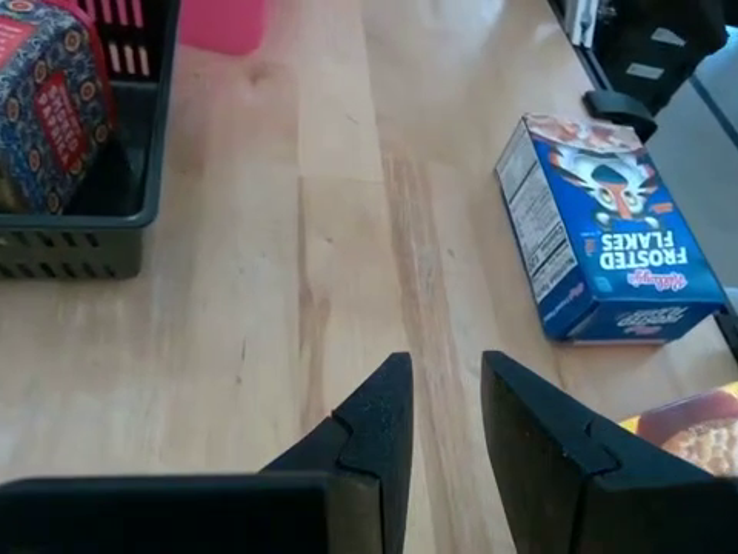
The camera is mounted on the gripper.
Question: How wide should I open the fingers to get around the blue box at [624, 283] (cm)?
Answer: Just about 8.1 cm.

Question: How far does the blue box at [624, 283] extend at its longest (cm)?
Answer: Maybe 12.3 cm.

